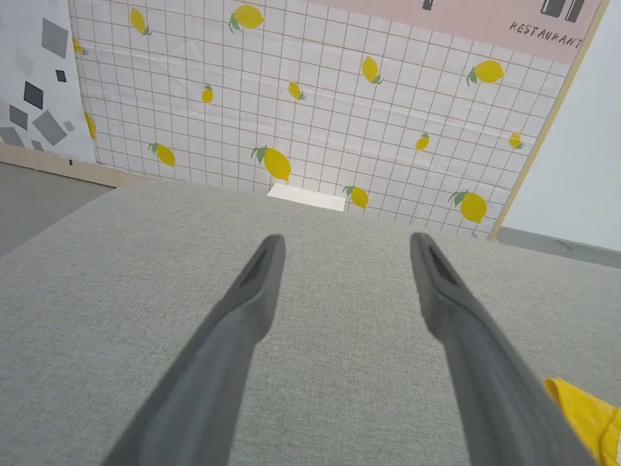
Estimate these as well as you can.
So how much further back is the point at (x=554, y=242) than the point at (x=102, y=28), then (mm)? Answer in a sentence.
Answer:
The gap is 309 millimeters.
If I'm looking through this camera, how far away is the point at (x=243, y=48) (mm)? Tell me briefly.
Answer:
782 millimeters or so.
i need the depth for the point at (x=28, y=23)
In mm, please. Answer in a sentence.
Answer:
It's 833 millimeters away.
